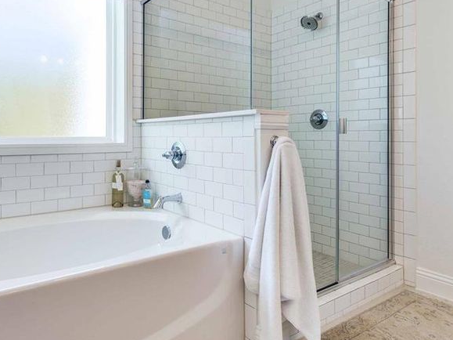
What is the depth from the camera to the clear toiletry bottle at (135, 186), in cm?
221.1
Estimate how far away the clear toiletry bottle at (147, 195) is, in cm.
216.2
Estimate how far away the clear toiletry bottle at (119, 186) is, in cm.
220.3
